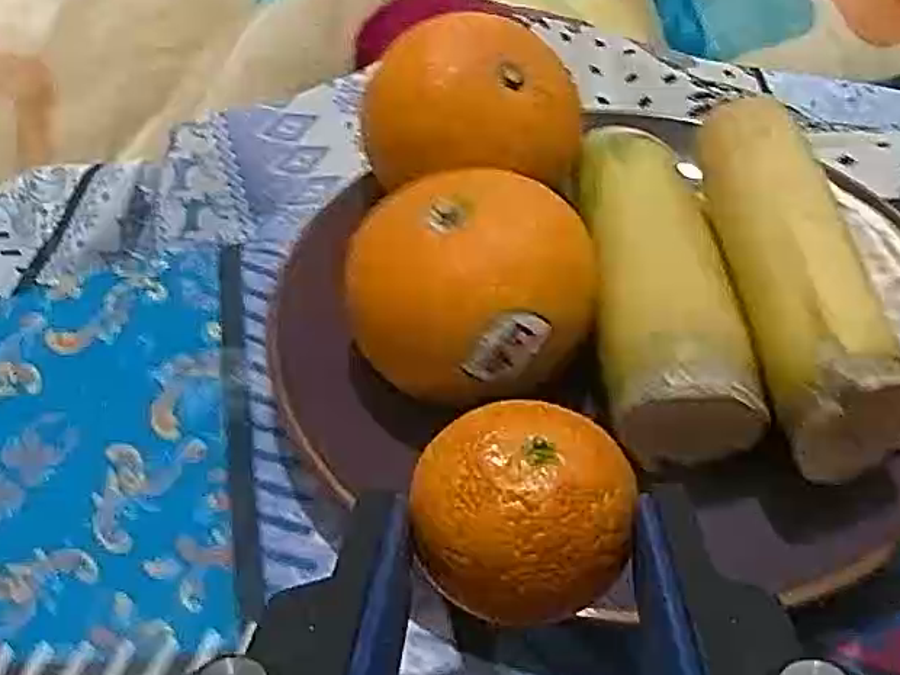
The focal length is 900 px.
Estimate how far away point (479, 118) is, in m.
0.24
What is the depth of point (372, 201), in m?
0.27
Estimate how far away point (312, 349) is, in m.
0.23
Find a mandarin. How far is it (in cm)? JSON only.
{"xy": [524, 505], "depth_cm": 11.3}
